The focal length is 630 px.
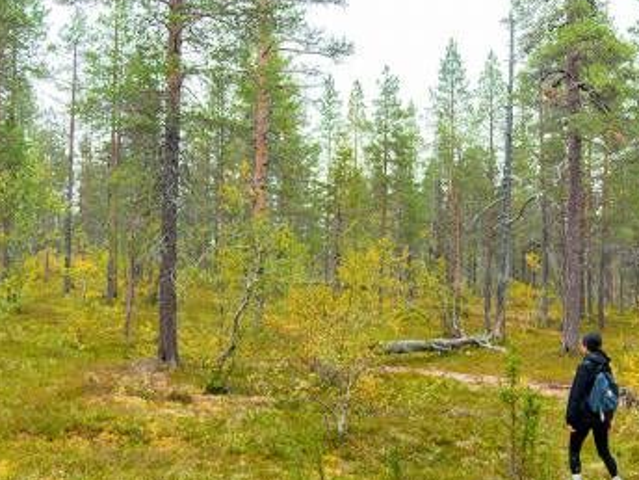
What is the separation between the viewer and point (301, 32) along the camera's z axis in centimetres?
1858

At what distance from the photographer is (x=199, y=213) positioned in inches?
755

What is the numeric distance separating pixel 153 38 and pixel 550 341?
830 inches

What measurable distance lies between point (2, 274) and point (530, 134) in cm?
3436

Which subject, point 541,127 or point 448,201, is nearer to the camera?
point 541,127

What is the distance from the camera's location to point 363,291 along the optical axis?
528 inches

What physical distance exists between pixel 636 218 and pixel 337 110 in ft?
72.5

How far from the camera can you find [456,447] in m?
11.2

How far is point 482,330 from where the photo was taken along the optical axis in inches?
1277

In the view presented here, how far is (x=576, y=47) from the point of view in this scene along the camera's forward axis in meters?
21.3

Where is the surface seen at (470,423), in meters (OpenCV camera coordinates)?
(3.18, 3.84, 12.90)

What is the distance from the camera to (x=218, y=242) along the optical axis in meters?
16.6

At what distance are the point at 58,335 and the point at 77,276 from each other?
7.48 metres

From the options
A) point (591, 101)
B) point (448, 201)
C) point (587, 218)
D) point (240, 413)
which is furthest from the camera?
point (448, 201)

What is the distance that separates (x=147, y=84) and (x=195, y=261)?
14.7 feet

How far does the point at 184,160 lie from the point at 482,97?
93.0ft

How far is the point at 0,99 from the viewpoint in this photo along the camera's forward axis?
2752 centimetres

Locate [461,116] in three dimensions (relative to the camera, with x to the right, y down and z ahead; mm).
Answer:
(9453, -8168, 41185)

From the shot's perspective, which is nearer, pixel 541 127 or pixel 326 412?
pixel 326 412

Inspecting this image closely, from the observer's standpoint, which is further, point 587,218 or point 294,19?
point 587,218

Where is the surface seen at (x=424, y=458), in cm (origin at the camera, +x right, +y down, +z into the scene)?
(179, 369, 1047)

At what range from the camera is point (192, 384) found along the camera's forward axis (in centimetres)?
1474

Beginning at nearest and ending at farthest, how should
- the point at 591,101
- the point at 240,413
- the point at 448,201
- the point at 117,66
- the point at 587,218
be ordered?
1. the point at 240,413
2. the point at 591,101
3. the point at 117,66
4. the point at 587,218
5. the point at 448,201
